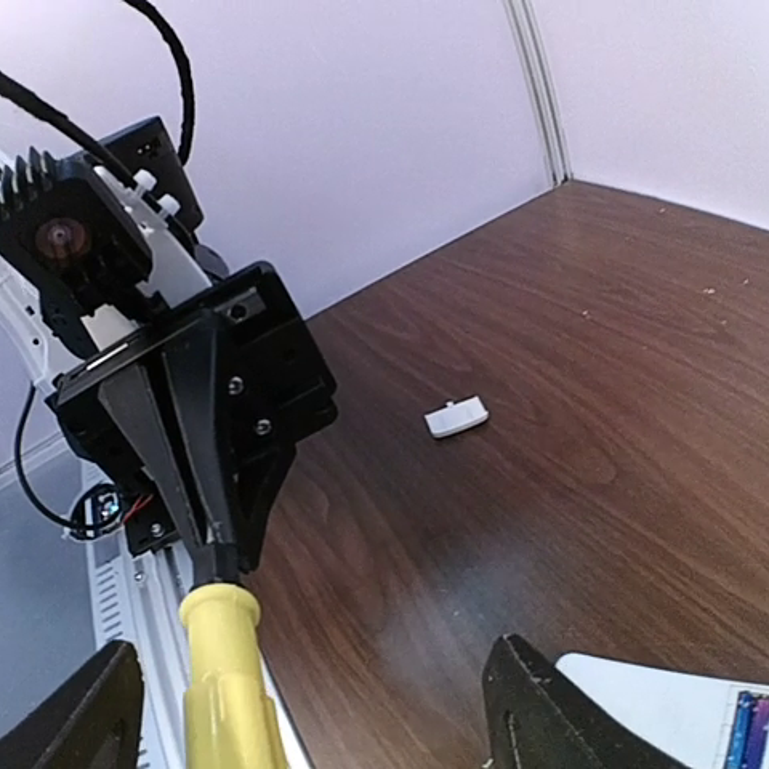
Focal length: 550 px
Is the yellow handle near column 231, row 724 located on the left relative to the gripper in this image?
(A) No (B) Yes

B

